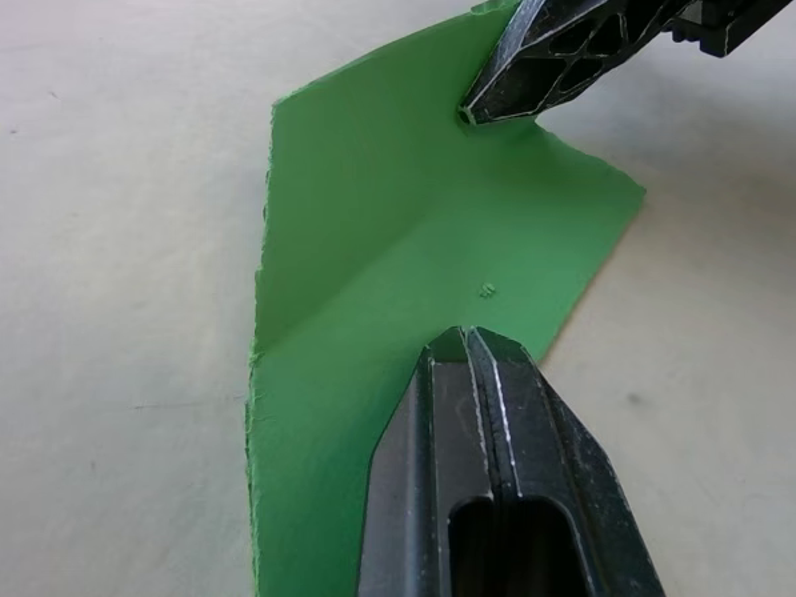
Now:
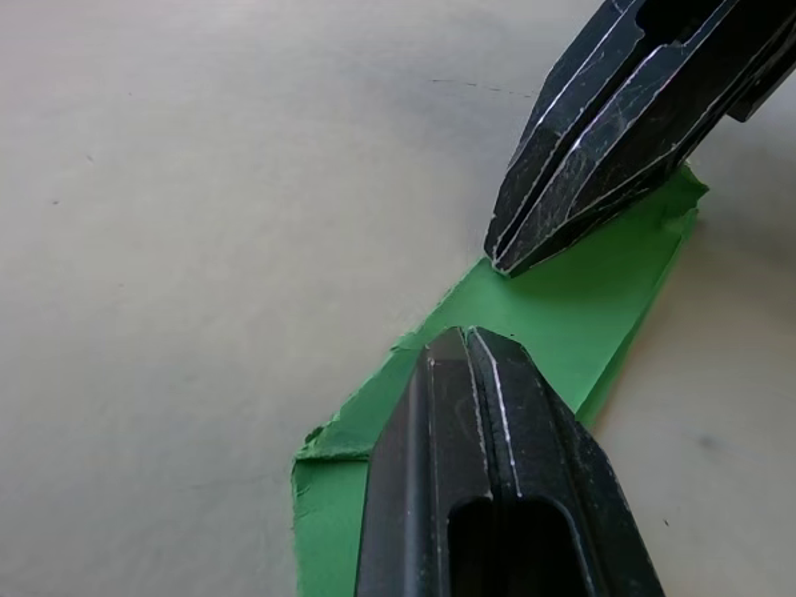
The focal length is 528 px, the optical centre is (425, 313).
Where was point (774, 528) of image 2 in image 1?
[696, 493]
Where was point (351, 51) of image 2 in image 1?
[331, 30]
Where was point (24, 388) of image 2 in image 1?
out of view
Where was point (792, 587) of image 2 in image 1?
[708, 547]
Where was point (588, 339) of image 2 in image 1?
[535, 307]
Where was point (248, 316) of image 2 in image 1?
[204, 263]
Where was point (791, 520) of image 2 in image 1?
[712, 487]
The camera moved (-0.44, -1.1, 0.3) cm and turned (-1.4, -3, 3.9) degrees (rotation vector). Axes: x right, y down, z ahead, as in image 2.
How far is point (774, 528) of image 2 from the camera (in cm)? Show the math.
In image 1: (696, 493)
Lens distortion: small
Without the rotation = (696, 493) rotated by (1.4, 3, -3.9) degrees = (741, 464)
Shift in y = 464 - 528 = -64 px
Pixels from centre = 464 - 313 = 151 px
Depth = (focal length × move down - pixels from centre × move ahead) / shift = (528 × (-1.1) - 151 × 0.3) / (-64) = (-580.8 - 45.3) / (-64) = -626.1 / (-64) = 9.8 cm
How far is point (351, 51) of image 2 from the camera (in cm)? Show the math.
In image 1: (331, 30)
Lens distortion: small
Without the rotation = (331, 30) rotated by (1.4, 3, -3.9) degrees = (339, 22)
Shift in y = 22 - 51 = -29 px
Pixels from centre = 22 - 313 = -291 px
Depth = (focal length × move down - pixels from centre × move ahead) / shift = (528 × (-1.1) - (-291) × 0.3) / (-29) = (-580.8 - (-87.3)) / (-29) = -493.5 / (-29) = 17.0 cm
